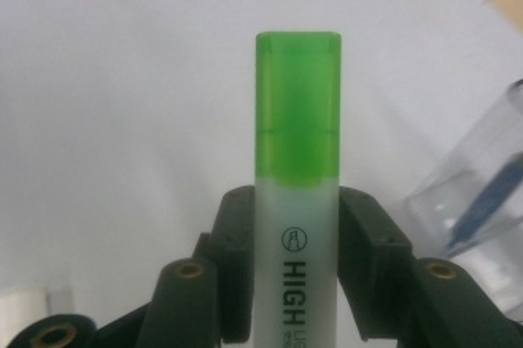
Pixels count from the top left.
### Before the grasp: does the bright green cap fit within a 0.72 centimetres grip aperture? Return JSON.
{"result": false}

### longest dimension the bright green cap
(Unit: centimetres) Roughly is fine. Return JSON.
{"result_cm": 3}

### Tell me the distance from the camera to the bright green cap. (Unit: centimetres) Roughly is fine. Return JSON.
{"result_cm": 7}

